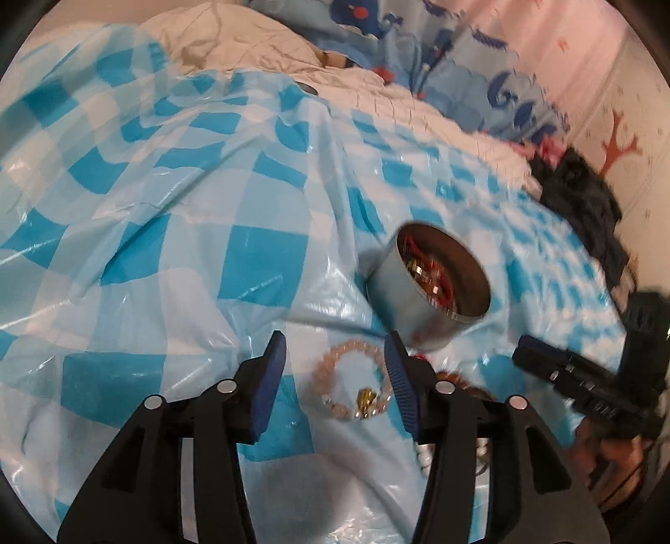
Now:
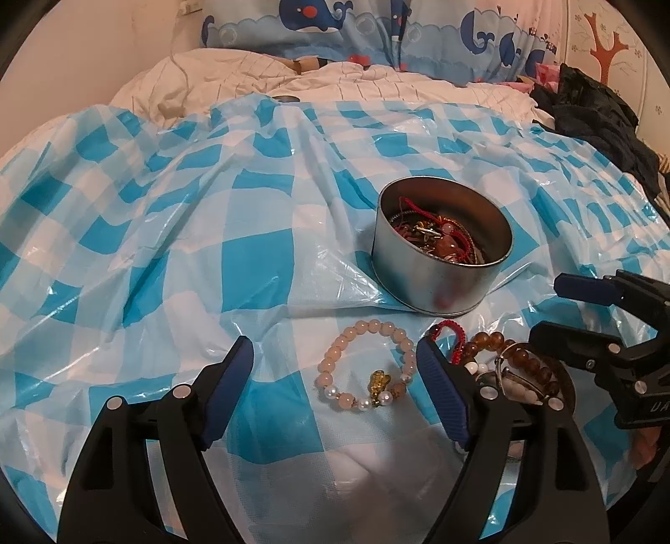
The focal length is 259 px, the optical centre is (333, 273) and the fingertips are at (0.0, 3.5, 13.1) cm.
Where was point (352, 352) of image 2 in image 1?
[342, 366]
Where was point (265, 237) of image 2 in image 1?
[278, 234]
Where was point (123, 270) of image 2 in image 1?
[116, 220]
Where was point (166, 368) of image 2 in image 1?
[151, 346]
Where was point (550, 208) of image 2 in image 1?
[519, 277]
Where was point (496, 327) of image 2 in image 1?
[454, 369]
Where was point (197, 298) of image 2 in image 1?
[198, 279]
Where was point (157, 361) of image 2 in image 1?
[139, 336]
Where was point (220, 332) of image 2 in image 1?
[222, 323]
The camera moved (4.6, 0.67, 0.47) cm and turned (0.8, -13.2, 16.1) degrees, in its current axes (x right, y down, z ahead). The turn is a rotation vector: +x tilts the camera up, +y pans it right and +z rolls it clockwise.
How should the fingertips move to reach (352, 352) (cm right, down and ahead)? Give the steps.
In image 1: (342, 366)
Lens distortion: small
Without the rotation = (342, 366) rotated by (-0.8, 13.2, -16.1) degrees = (431, 359)
Disparity in x = 431 - 352 = 79 px
Pixels from centre = 431 - 333 = 98 px
Depth = (focal length * move right - pixels from centre * move ahead) / disparity = (259 * 4.6 - 98 * 0.47) / 79 = (1191.4 - 46.06) / 79 = 1145.34 / 79 = 14.5 cm
Right of the camera: about 1.1 cm
Down from the camera: about 4.6 cm
Offset = (right, down, depth) - fingertips = (1.1, 4.6, 14.5) - (0.0, 3.5, 13.1) = (1.1, 1.1, 1.4) cm
Between the fingers? maybe
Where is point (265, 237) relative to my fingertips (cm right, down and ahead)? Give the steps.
In image 1: (278, 234)
Lens distortion: small
Without the rotation = (278, 234) rotated by (-0.8, 13.2, -16.1) degrees = (330, 247)
Disparity in x = 330 - 265 = 65 px
Pixels from centre = 330 - 333 = -3 px
Depth = (focal length * move right - pixels from centre * move ahead) / disparity = (259 * 4.6 - (-3) * 0.47) / 65 = (1191.4 - (-1.41)) / 65 = 1192.81 / 65 = 18.4 cm
Right of the camera = (x - centre x) * depth / focal length = (265 - 333) * 18.4 / 259 = -4.8 cm
Down from the camera = (y - centre y) * depth / focal length = (237 - 273) * 18.4 / 259 = -2.6 cm
Offset = (right, down, depth) - fingertips = (-4.8, -2.6, 18.4) - (0.0, 3.5, 13.1) = (-4.8, -6.1, 5.3) cm
Between the fingers? no
